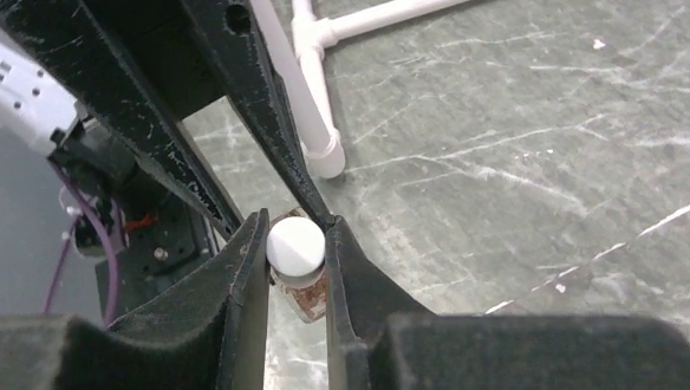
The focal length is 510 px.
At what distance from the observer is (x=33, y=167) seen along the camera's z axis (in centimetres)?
64.7

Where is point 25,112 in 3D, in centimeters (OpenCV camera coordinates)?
(-26.4, -6.7, 40.3)

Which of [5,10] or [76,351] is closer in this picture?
[76,351]

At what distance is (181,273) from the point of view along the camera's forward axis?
19.90 inches

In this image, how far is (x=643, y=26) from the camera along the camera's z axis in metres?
0.514

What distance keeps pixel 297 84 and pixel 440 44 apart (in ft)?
0.793

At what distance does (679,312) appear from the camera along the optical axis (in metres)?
0.388

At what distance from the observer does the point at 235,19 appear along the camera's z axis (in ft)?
0.485

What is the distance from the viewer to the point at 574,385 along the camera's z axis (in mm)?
33

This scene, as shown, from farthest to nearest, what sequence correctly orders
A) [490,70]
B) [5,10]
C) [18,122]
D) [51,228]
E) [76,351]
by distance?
[51,228] > [490,70] > [18,122] > [5,10] > [76,351]

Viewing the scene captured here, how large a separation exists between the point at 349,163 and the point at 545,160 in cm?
18.5

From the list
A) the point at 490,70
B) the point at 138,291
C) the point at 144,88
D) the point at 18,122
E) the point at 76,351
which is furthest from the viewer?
the point at 490,70

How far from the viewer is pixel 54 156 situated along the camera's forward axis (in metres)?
0.444

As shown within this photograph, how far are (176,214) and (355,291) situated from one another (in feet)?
1.569

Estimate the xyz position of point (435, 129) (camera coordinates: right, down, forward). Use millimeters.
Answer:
(90, -67, 519)

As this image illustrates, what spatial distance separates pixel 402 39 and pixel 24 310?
51.3cm

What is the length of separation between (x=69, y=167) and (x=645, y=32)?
0.567m

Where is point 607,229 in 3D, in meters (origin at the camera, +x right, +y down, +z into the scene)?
(0.213, 0.027, 0.429)

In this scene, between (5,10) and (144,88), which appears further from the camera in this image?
(144,88)

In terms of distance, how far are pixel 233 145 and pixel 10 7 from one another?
46.2 centimetres

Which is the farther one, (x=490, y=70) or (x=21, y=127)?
(x=490, y=70)

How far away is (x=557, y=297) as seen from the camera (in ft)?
1.362

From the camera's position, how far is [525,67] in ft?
1.727
